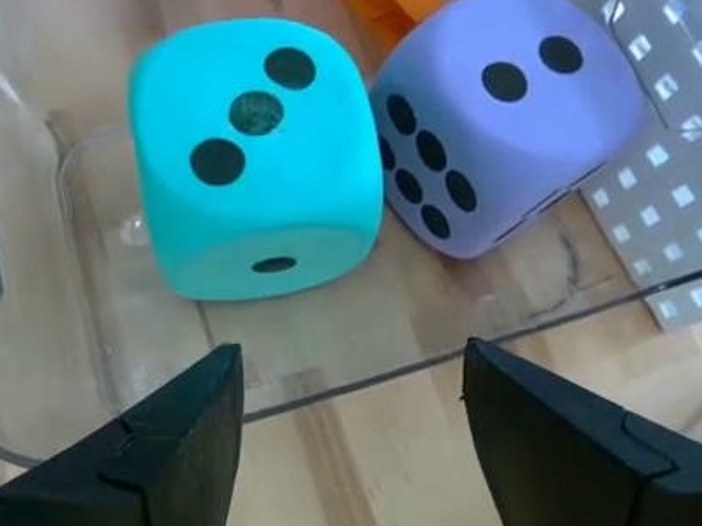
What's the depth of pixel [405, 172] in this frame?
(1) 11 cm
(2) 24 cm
2
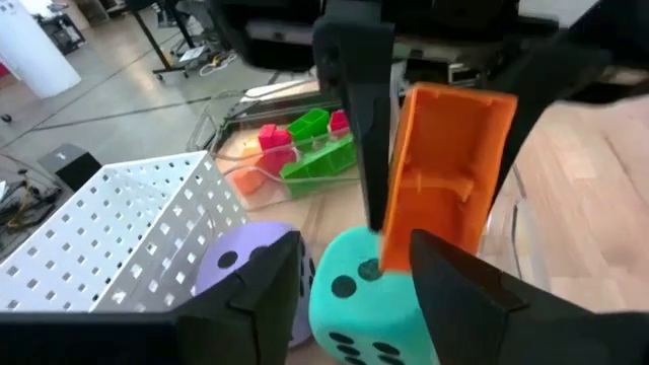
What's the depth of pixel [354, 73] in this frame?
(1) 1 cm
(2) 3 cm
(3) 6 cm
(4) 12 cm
4
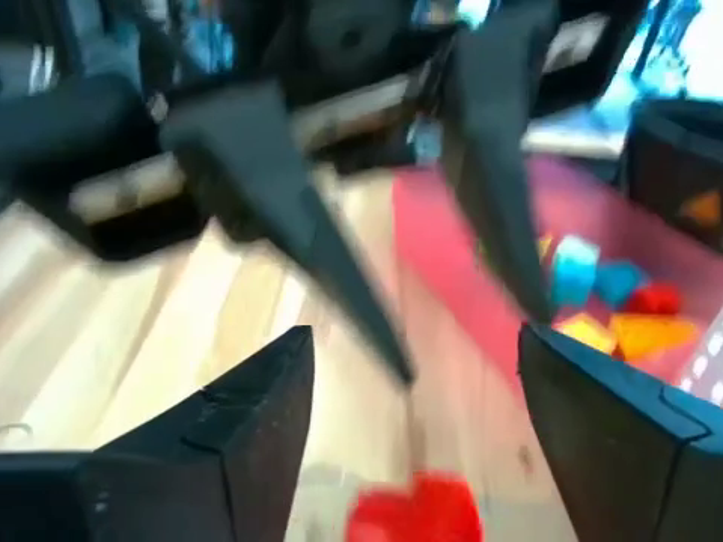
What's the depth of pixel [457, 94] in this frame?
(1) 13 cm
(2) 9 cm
1
